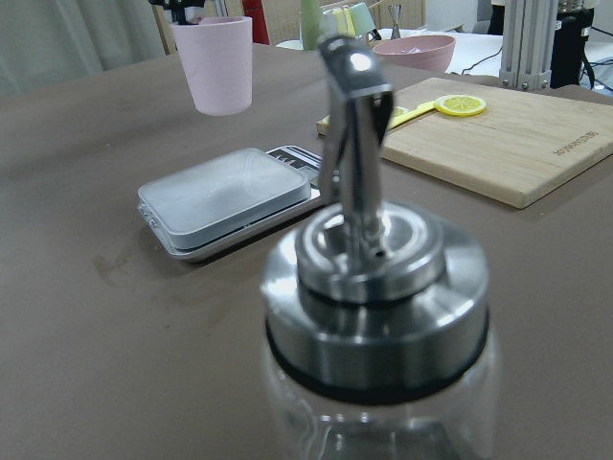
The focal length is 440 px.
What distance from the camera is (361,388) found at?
0.086 meters

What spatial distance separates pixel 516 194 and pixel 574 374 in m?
0.186

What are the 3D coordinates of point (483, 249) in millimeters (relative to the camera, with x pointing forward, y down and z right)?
(357, 17, 141)

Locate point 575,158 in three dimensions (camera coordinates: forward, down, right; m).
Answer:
(0.425, -0.067, 0.257)

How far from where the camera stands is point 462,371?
3.56 inches

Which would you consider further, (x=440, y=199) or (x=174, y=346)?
(x=440, y=199)

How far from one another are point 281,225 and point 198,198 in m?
0.084

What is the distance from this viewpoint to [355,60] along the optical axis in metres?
0.079

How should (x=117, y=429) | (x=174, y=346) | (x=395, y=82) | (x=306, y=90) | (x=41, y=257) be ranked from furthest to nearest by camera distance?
(x=306, y=90) > (x=395, y=82) > (x=41, y=257) > (x=174, y=346) > (x=117, y=429)

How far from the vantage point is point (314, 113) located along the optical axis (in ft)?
2.367

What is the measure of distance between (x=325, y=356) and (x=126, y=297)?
0.336 metres

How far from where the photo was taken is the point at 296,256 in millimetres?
98

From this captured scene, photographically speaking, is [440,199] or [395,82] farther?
[395,82]

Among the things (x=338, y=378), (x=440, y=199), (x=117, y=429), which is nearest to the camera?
(x=338, y=378)

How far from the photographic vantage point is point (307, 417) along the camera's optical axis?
0.103 meters

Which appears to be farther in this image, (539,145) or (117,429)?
(539,145)

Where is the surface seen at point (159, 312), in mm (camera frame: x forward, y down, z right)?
(356, 68, -119)

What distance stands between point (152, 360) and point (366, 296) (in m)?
0.269

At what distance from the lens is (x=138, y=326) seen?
34.6cm

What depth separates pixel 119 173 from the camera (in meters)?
0.632

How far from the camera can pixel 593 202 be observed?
0.389 meters

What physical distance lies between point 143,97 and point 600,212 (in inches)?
37.30

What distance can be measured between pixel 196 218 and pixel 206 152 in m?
0.271
